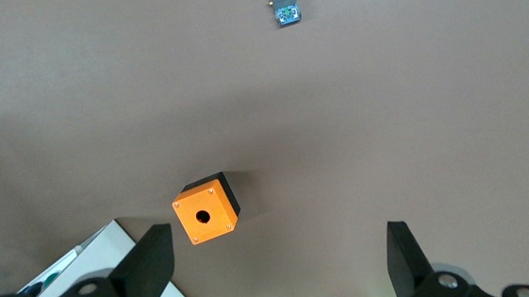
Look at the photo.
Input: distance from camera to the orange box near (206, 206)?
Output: 21.7 inches
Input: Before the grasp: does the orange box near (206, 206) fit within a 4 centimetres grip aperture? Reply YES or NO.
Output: NO
